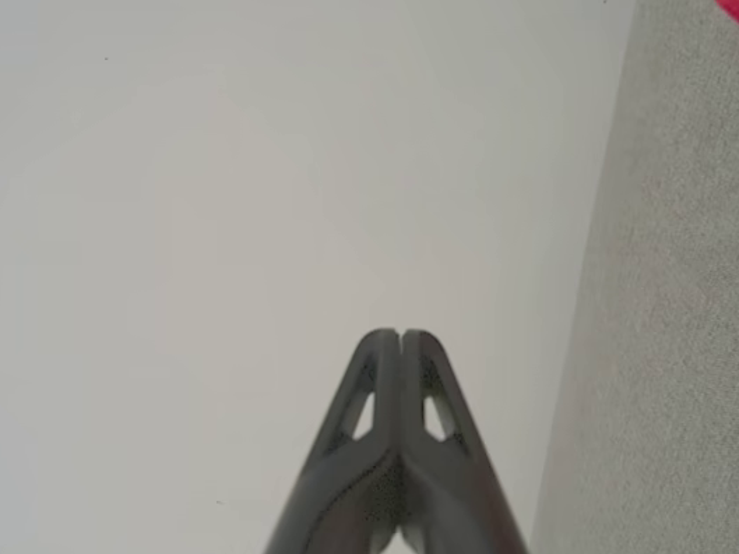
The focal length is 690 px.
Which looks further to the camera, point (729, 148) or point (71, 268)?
point (71, 268)

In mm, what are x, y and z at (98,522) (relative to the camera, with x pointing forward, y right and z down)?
(785, -296, 269)

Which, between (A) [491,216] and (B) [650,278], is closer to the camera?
(B) [650,278]

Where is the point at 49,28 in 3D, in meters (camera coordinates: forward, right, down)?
(0.565, -0.264, -0.206)

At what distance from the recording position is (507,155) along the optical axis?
61.6 centimetres

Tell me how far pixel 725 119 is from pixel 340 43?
390 mm

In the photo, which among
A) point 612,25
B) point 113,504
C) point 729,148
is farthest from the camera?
point 113,504

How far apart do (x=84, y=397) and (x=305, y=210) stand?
0.992ft

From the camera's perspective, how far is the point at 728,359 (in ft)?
0.786

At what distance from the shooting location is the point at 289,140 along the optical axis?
0.607 m

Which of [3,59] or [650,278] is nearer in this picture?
[650,278]

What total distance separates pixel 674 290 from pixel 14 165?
561 mm

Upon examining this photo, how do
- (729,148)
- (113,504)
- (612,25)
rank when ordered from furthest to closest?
(113,504) → (612,25) → (729,148)

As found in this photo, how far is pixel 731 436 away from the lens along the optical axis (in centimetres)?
23.9

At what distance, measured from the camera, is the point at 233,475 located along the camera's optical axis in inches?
30.04

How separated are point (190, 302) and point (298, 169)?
17.0 cm

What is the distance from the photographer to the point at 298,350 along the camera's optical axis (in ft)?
2.298

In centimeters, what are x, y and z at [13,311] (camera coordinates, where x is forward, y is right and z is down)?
(67.3, -34.0, 3.3)

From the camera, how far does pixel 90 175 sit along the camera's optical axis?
0.618 m

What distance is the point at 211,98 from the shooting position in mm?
590

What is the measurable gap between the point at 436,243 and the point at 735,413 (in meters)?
0.430

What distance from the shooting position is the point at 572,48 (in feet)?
1.868

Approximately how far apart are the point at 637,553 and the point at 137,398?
1.747 ft
